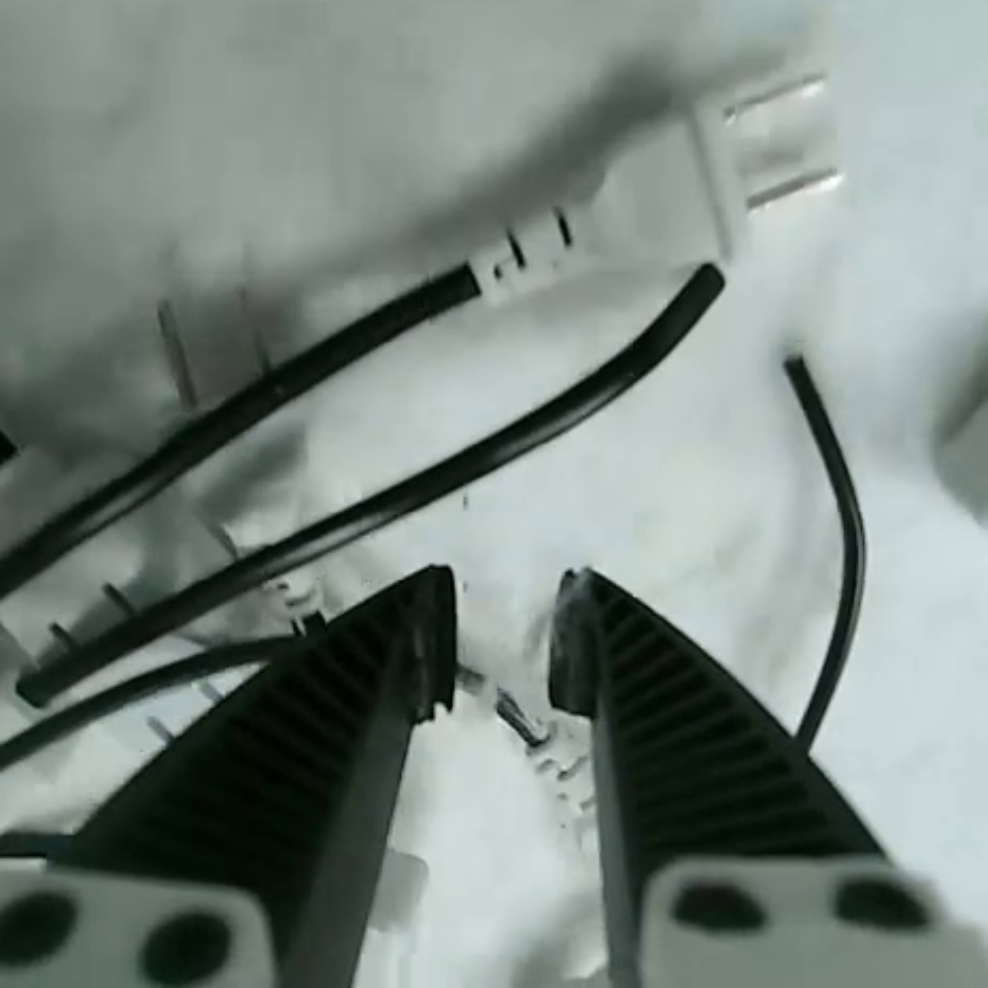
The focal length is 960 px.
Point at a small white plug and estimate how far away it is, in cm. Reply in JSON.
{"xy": [670, 200], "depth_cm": 13.1}
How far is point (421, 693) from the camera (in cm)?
12.5
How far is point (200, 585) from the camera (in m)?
0.138
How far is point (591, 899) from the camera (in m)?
0.201
